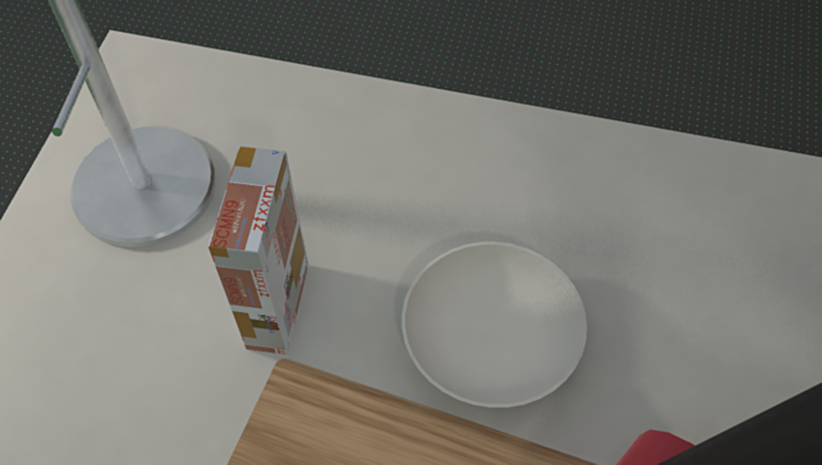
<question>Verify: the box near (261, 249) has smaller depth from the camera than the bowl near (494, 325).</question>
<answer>Yes.</answer>
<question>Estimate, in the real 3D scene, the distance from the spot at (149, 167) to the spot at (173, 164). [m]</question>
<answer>About 0.02 m.</answer>
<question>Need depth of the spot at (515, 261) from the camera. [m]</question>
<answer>About 0.82 m.</answer>
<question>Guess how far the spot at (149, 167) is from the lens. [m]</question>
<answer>Looks like 0.90 m.</answer>
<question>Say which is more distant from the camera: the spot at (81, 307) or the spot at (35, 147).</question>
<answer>The spot at (35, 147) is more distant.</answer>
